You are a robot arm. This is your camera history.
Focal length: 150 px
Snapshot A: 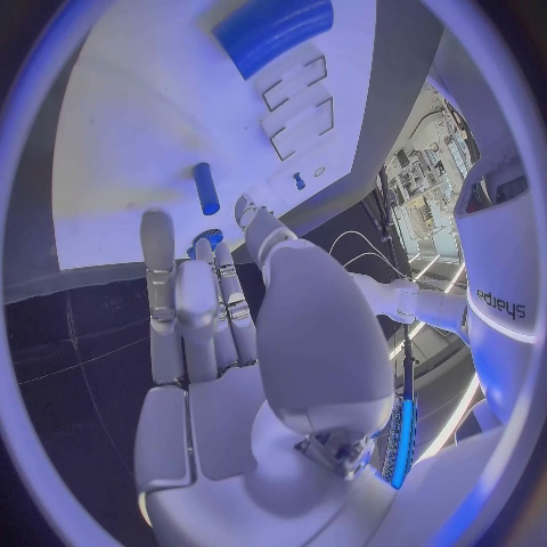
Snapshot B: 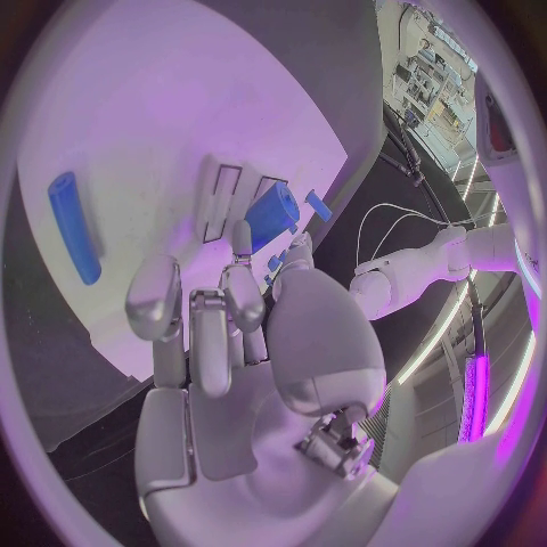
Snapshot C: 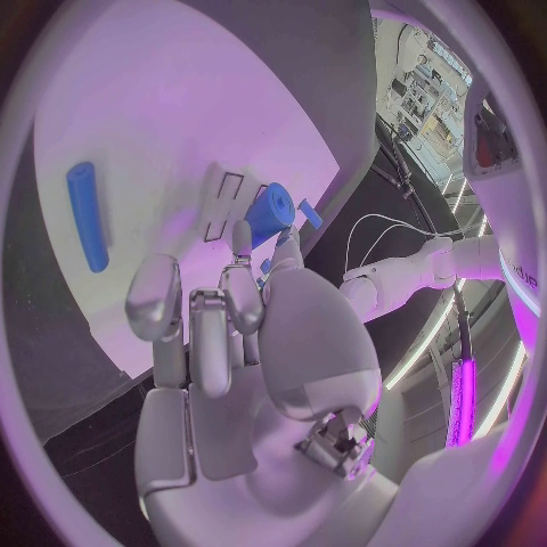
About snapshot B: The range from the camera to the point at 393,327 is 77 centimeters.
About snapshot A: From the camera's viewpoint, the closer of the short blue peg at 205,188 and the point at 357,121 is the short blue peg at 205,188.
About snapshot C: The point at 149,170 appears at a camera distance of 6 centimeters.
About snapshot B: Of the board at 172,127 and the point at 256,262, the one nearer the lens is the board at 172,127.
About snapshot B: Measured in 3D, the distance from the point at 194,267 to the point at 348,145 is 29 centimeters.
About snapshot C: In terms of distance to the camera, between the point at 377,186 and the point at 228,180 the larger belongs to the point at 377,186.
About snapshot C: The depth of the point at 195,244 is 14 centimeters.
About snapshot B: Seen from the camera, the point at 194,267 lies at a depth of 15 centimeters.
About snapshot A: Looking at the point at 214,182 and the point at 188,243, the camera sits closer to the point at 214,182.
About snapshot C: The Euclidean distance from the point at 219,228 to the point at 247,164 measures 5 centimeters.
